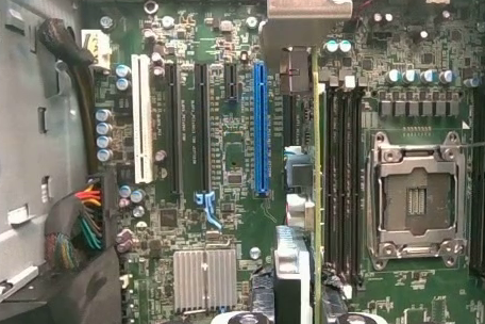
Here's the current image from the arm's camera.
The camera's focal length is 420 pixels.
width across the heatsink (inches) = 2
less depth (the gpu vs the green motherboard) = gpu
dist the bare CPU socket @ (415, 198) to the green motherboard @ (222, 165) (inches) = 6
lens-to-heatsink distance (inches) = 12
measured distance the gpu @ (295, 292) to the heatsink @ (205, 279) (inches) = 7
